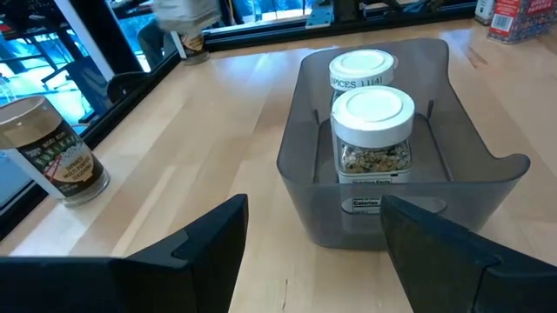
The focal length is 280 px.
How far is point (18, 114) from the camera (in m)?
0.267
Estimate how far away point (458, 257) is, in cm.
6.4
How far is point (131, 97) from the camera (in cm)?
48.4
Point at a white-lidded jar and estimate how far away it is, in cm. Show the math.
Location: (372, 111)
Edge pixels: (333, 134), (409, 134)
Apparent size = 409 - 333 = 76 px
True size ≈ 4.0 cm
Distance from the camera = focal length * true size / apparent size = 280 * 4.0 / 76 = 14.7 cm
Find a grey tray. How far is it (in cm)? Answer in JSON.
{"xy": [459, 186], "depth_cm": 14.4}
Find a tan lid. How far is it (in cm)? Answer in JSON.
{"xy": [30, 116], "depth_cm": 25.5}
